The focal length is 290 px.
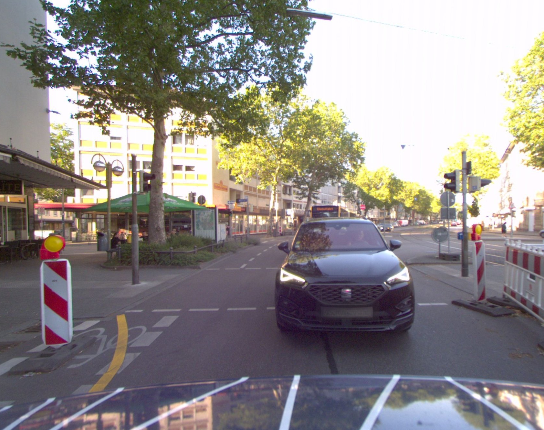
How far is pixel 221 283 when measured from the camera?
834 centimetres

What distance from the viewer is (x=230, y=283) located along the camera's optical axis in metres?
8.43

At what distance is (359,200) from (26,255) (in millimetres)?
72761

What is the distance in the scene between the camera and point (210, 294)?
23.6 feet

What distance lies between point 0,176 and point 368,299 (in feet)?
50.4

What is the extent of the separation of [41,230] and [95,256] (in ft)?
44.7

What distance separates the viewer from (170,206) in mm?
14222

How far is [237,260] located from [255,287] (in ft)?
17.8

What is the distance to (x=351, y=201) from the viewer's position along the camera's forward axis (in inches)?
2936

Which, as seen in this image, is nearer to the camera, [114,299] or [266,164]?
[114,299]

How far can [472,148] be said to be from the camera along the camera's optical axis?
48589 millimetres

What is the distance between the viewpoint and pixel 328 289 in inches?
130

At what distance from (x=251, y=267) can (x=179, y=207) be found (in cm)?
558

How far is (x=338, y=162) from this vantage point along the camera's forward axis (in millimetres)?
42440

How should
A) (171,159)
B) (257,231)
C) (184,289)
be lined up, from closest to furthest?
(184,289) → (171,159) → (257,231)

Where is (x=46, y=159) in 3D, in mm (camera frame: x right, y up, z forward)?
(-11748, 2892, 16782)

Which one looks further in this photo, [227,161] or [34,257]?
[227,161]

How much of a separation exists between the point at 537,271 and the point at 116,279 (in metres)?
10.1

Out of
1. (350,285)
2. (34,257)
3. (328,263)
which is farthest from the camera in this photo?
(34,257)

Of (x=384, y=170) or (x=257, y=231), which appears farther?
(x=384, y=170)

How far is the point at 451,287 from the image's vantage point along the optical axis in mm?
6833

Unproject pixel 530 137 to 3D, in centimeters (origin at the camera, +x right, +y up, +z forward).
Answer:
(2514, 755, 2679)

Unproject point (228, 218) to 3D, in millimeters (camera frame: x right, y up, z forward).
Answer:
(-5224, -468, 36863)
